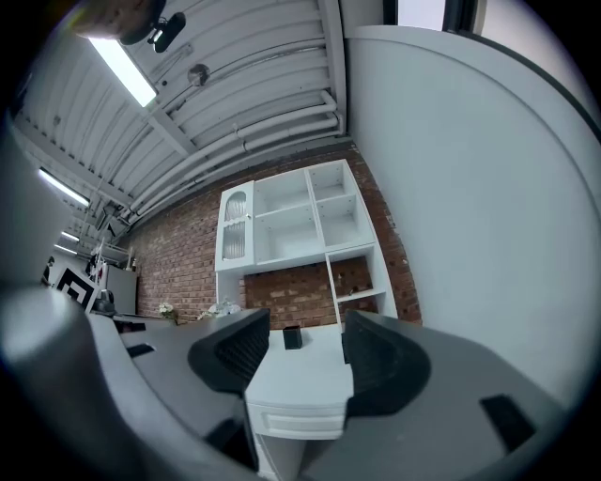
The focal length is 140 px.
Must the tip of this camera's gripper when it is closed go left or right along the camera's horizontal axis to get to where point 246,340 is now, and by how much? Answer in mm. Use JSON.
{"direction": "left", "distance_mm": 24}

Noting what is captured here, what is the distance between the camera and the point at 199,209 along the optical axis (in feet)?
4.817

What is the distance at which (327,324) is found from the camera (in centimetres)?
87.0

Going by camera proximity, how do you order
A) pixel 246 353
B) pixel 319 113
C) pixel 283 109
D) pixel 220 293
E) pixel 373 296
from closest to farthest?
pixel 246 353 → pixel 220 293 → pixel 373 296 → pixel 319 113 → pixel 283 109

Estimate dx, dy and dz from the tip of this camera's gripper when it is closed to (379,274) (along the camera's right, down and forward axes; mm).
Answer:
(411, 128, 580)

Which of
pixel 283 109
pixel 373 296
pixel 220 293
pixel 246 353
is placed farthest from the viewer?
pixel 283 109

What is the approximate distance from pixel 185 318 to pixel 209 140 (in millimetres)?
2053

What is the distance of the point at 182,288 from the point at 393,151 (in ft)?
7.256

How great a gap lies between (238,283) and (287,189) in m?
0.837

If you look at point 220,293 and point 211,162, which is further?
point 211,162

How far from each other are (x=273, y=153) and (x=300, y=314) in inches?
65.66

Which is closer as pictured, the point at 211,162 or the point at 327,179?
the point at 327,179

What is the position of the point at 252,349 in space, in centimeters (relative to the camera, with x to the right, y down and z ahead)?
(-3.0, 6.5, 6.9)

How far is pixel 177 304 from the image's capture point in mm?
1130

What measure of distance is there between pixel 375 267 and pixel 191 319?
64.32 inches

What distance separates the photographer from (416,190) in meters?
0.683

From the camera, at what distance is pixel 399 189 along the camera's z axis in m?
0.851

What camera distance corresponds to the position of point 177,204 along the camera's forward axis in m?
1.654

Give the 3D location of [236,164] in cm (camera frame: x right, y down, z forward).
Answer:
(-78.9, -89.0, 145.9)

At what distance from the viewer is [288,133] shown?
1198 millimetres

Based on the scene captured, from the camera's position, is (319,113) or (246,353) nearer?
(246,353)

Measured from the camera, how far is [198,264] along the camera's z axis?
3.996 ft

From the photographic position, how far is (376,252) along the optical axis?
695 millimetres

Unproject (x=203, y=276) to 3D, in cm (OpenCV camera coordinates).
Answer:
(-94.9, 34.2, 116.2)

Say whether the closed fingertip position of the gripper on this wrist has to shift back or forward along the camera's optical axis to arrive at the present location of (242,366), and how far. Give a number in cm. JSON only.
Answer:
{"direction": "back", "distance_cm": 4.8}

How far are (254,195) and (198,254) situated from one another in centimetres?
90.6

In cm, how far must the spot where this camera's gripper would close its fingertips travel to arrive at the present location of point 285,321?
98.3
